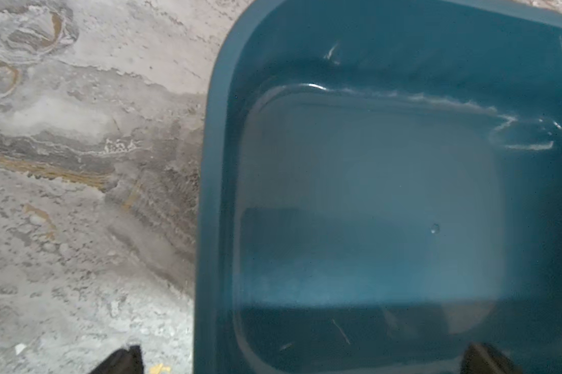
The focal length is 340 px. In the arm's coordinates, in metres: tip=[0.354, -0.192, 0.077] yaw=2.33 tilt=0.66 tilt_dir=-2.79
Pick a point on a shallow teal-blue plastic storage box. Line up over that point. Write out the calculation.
Shallow teal-blue plastic storage box: pixel (471, 171)
Going straight down, the gripper lands at: (264, 300)
Offset right in the picture ~ 0.116 m
Offset up in the picture ~ 0.057 m
Picture right, in the arm's axes = (cos(yaw), sin(yaw)) = (cos(2.33), sin(2.33)) = (-0.688, 0.725)
Picture up, in the arm's axes = (-sin(yaw), cos(yaw)) = (-0.725, -0.688)
Move = offset right * picture right + offset up * picture up = 0.116 * (-0.688, 0.725) + 0.057 * (-0.725, -0.688) = (-0.121, 0.045) m
Target = tip + move = (0.354, -0.192) + (-0.121, 0.045) = (0.233, -0.147) m
Distance to move = sqrt((-0.121)**2 + 0.045**2) = 0.129 m
Lined up to begin with (within 0.02 m)? 0.129 >= 0.02, so no
